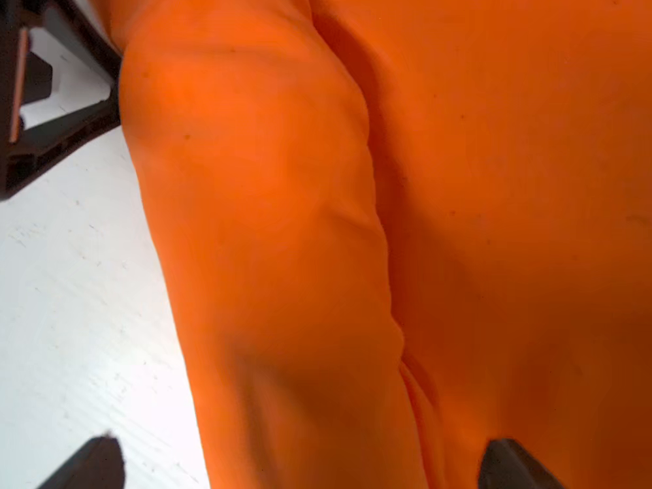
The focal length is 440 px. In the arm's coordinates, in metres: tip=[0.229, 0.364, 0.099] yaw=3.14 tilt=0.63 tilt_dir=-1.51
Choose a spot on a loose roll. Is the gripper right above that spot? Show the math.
Loose roll: pixel (266, 229)
Spot straight below the gripper: (305, 421)
Offset right in the image ≈ -0.012 m
Offset up in the image ≈ 0.050 m
Image right, in the arm's axes = (cos(yaw), sin(yaw)) = (cos(3.14), sin(3.14)) = (-1.000, 0.002)
Image up, in the arm's axes = (-sin(yaw), cos(yaw)) = (-0.002, -1.000)
Move = offset right × image right + offset up × image up = -0.012 × (-1.000, 0.002) + 0.050 × (-0.002, -1.000) = (0.012, -0.050) m
Target = tip + move = (0.229, 0.364) + (0.012, -0.050) = (0.241, 0.314) m
Length of the move = √(0.012² + (-0.050)²) = 0.051 m
Lined up (within 0.02 m)? 0.051 ≥ 0.02, so no
